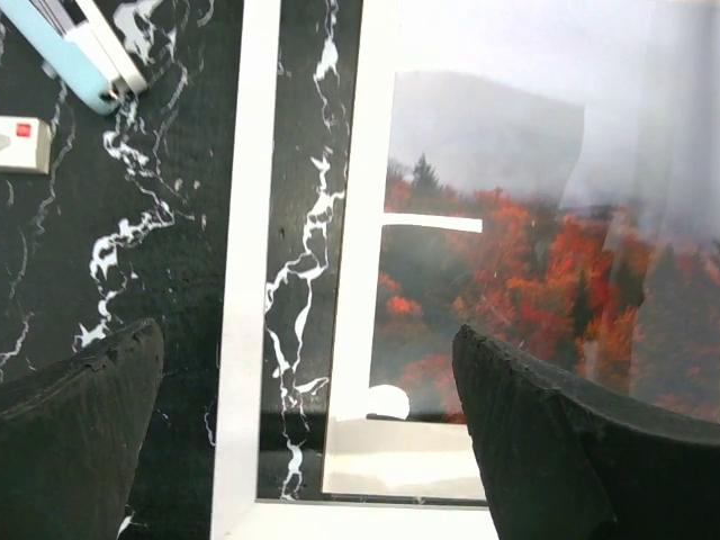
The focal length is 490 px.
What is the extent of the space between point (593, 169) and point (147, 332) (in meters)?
0.321

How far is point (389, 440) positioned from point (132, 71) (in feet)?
0.924

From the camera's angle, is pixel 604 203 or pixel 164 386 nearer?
pixel 164 386

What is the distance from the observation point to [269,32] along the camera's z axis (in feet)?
1.029

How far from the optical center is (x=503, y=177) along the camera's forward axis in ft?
1.113

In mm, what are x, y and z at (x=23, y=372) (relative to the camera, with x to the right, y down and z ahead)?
(-214, 66, 287)

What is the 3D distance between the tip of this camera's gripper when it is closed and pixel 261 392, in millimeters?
182

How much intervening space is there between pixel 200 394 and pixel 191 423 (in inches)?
0.78

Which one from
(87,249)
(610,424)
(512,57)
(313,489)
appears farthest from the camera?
(512,57)

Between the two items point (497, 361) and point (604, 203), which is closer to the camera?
point (497, 361)

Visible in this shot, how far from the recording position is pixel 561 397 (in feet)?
0.298

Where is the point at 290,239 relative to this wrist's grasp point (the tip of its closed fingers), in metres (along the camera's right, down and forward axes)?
(-0.029, -0.039, 0.168)

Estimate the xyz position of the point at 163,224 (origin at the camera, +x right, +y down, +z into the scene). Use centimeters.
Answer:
(-12.7, -2.9, 30.2)

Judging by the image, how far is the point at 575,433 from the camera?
3.29 inches

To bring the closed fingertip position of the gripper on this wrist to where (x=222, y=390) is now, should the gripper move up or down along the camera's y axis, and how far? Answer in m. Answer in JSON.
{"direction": "down", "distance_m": 0.058}

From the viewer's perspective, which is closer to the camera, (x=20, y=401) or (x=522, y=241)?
(x=20, y=401)

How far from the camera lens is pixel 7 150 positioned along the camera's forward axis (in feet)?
0.892

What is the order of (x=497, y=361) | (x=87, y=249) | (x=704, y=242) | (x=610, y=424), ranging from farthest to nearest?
(x=704, y=242), (x=87, y=249), (x=497, y=361), (x=610, y=424)

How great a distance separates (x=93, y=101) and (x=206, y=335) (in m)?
0.157

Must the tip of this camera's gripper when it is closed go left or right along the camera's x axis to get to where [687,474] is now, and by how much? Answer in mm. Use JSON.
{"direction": "right", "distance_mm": 55}

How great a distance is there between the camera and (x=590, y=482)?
3.12 inches

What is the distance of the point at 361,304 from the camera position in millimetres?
323

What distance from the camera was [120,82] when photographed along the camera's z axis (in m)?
0.282

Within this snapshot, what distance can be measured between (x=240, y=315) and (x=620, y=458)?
261 mm

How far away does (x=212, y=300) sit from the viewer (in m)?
0.307

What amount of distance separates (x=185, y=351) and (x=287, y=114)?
0.168 m

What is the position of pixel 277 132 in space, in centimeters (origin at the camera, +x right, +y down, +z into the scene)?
(-5.5, -9.0, 31.5)
